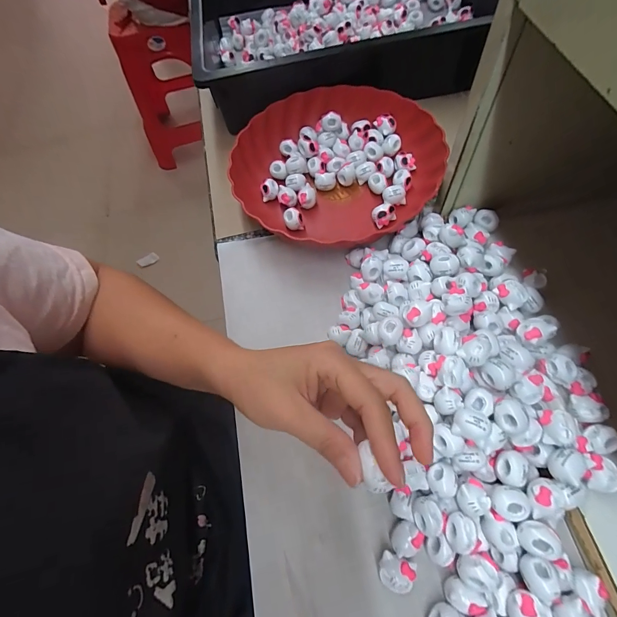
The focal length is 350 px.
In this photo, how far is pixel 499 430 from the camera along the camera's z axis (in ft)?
0.846

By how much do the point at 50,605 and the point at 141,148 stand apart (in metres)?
1.775

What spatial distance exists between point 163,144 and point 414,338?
1.615m

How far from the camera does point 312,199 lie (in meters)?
0.410

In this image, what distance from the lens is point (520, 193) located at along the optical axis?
0.348 m

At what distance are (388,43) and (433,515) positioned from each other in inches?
19.07

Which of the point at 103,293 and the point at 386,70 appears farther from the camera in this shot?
the point at 386,70

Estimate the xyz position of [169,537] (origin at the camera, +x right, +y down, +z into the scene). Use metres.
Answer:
(-0.108, 0.178, 0.268)

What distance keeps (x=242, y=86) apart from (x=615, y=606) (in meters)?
0.603

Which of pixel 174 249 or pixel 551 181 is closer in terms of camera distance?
pixel 551 181

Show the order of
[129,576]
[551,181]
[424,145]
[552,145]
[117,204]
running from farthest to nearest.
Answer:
[117,204] → [424,145] → [551,181] → [552,145] → [129,576]

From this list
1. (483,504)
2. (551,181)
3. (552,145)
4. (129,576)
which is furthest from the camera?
(551,181)

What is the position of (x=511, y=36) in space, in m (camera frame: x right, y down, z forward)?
(0.130, -0.175, 0.222)

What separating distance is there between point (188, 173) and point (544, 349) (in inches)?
62.58

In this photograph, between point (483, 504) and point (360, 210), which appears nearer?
point (483, 504)

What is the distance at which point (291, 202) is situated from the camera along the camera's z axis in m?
0.414

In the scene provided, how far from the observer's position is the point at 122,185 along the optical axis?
1.641 metres

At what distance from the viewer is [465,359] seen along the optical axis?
0.890 feet

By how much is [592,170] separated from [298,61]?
1.098 ft

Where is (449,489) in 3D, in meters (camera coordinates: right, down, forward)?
(0.104, 0.133, 0.255)

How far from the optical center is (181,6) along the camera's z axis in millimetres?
1097

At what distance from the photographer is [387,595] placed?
0.258m

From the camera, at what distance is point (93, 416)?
0.209 meters
